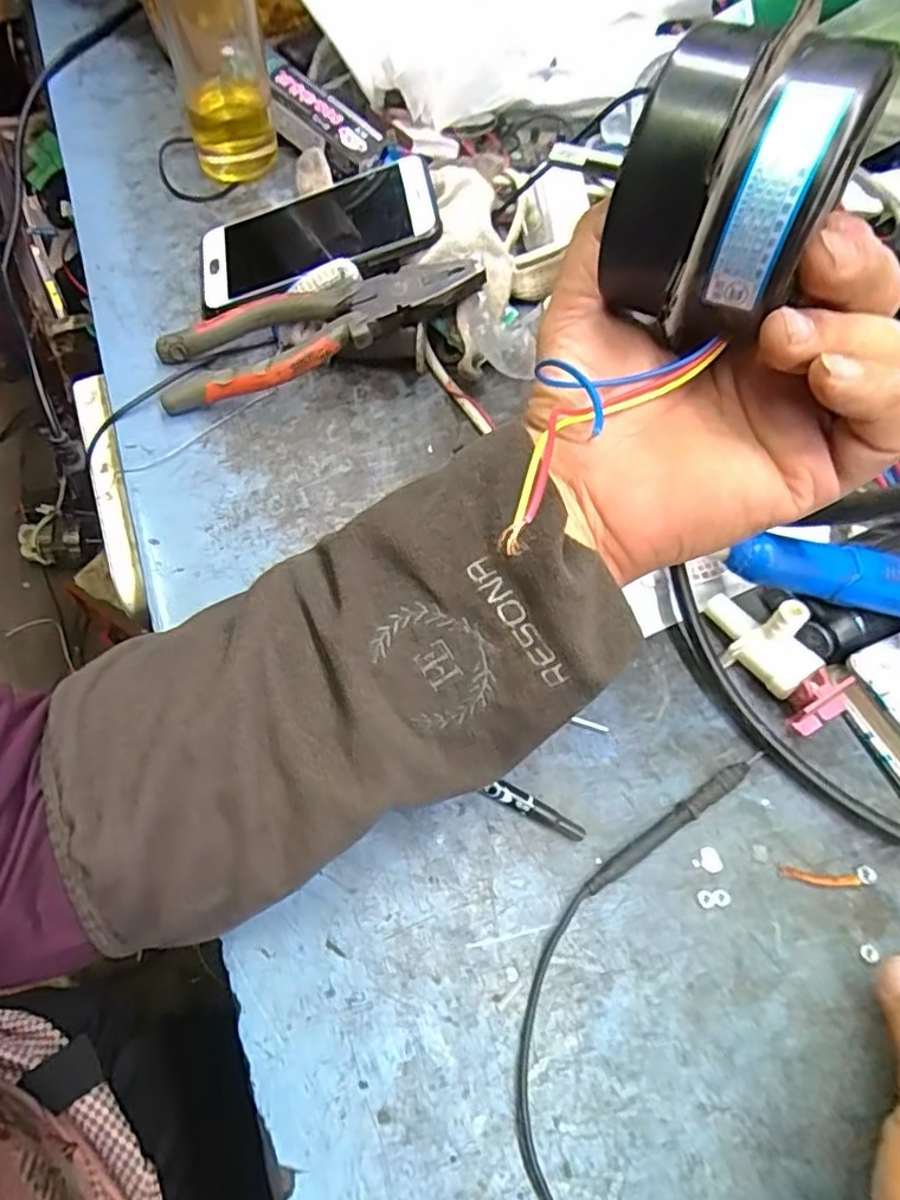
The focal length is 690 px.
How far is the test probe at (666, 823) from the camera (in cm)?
31.6
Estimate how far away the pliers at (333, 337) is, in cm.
39.9
